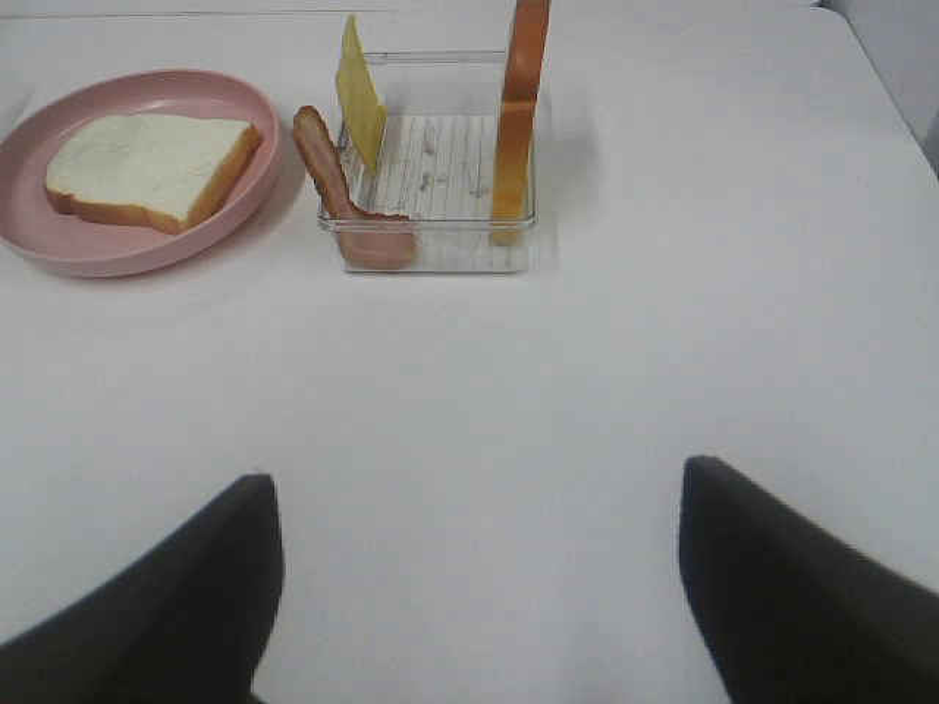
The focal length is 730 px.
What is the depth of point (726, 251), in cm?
47.4
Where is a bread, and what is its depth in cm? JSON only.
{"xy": [154, 169], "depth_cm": 50.4}
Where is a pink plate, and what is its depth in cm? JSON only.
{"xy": [63, 242], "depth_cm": 49.1}
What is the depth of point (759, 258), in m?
0.47
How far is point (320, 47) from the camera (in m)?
0.65
